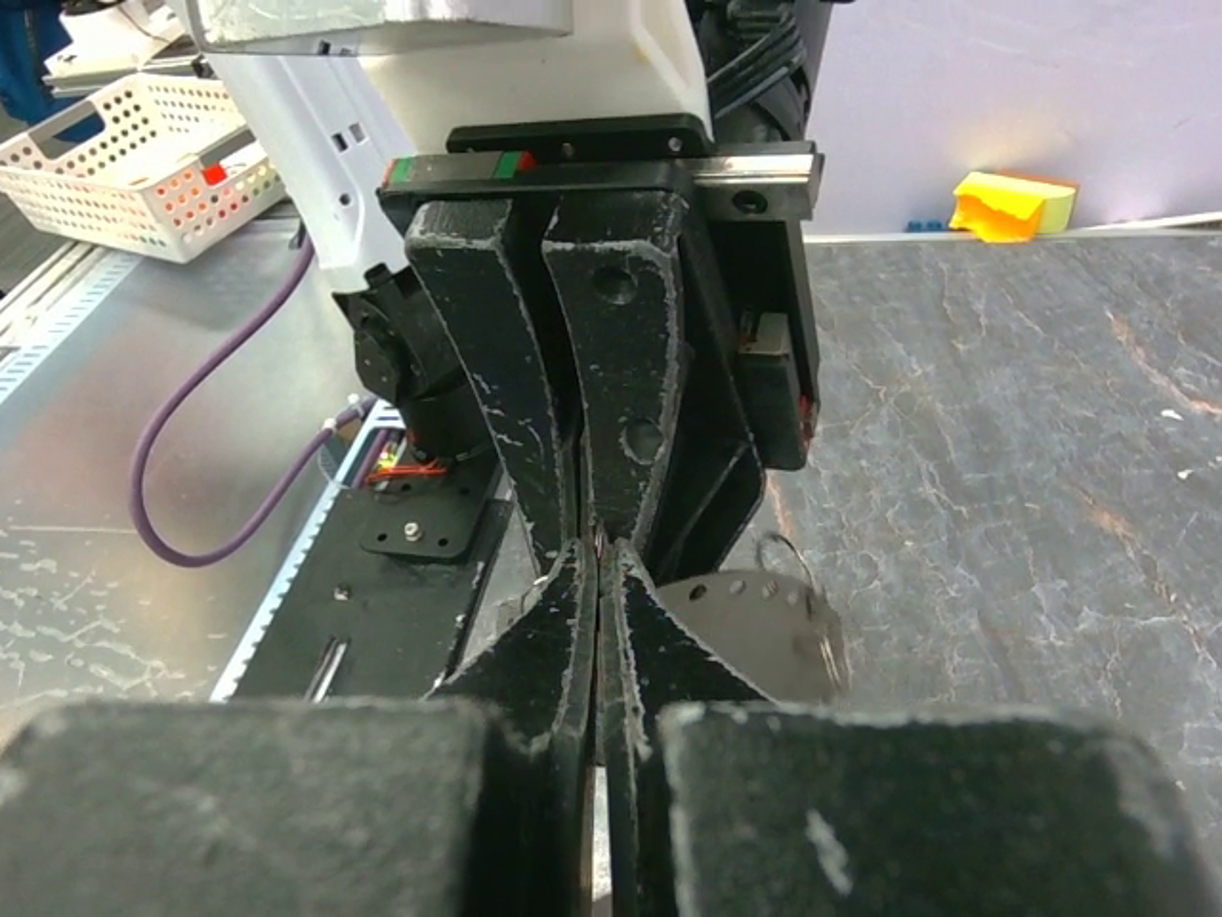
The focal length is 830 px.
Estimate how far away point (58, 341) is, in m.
0.72
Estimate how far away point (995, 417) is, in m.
0.50
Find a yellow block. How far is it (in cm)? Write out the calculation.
Pixel: (1014, 209)
Endpoints: (957, 202), (1068, 219)
Size in the image = sqrt((1068 - 957)^2 + (219 - 202)^2) = 112 px
Actual size: about 8.3 cm
Distance from the camera = focal length * actual size / size in the image = 830 * 8.3 / 112 = 61.5 cm
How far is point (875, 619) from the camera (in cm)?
41.7
